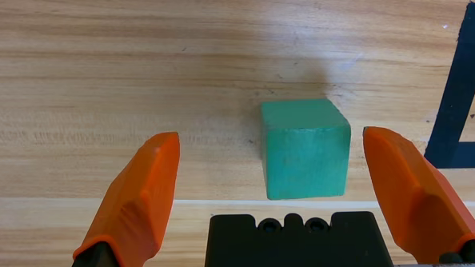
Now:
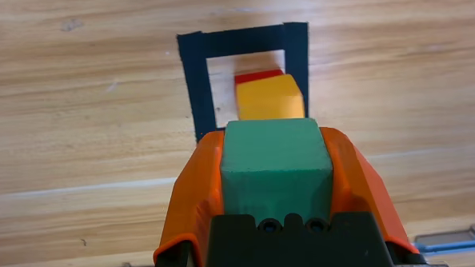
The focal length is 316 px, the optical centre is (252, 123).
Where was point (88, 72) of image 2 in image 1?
[326, 37]
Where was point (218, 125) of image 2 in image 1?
[461, 139]
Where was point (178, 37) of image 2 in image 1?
[470, 5]
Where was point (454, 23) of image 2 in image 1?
out of view
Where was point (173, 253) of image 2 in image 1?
on the gripper
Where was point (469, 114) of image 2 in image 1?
out of view
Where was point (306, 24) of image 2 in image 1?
out of view
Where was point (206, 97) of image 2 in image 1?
[465, 97]
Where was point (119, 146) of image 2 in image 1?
hidden
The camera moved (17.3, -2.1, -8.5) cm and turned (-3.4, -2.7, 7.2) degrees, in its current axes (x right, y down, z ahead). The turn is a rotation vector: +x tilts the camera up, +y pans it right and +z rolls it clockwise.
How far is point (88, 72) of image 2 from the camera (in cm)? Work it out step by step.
Match in image 1: (326, 37)
Lens distortion: small
Corrected for the turn = (326, 37) rotated by (3.4, 2.7, -7.2) degrees = (330, 6)
Parallax in x = 330 - 88 = 242 px
Pixels from centre = 330 - 252 = 78 px
Depth = (focal length * move right - pixels from centre * move ahead) / parallax = (316 * 17.3 - 78 * (-8.5)) / 242 = (5466.8 - (-663)) / 242 = 6129.8 / 242 = 25.3 cm
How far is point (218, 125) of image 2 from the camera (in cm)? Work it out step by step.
Match in image 1: (461, 139)
Lens distortion: small
Corrected for the turn = (461, 139) rotated by (3.4, 2.7, -7.2) degrees = (483, 92)
Parallax in x = 483 - 218 = 265 px
Pixels from centre = 483 - 252 = 231 px
Depth = (focal length * move right - pixels from centre * move ahead) / parallax = (316 * 17.3 - 231 * (-8.5)) / 265 = (5466.8 - (-1963.5)) / 265 = 7430.3 / 265 = 28.0 cm
